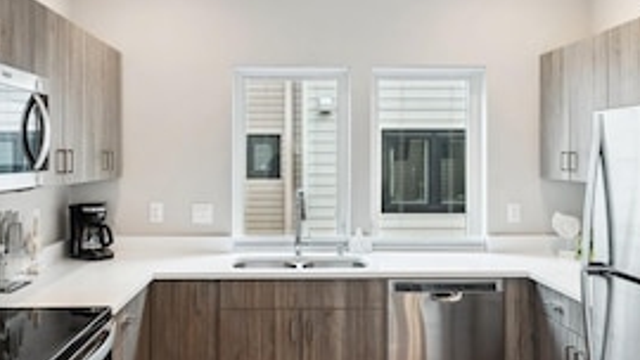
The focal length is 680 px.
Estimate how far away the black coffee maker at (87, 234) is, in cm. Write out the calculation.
Edges: (90, 202), (90, 260)
Actual size ~ 31.0 cm
Apparent size = 260 - 202 = 58 px
Distance from the camera = focal length * actual size / apparent size = 680 * 31.0 / 58 = 363.4 cm
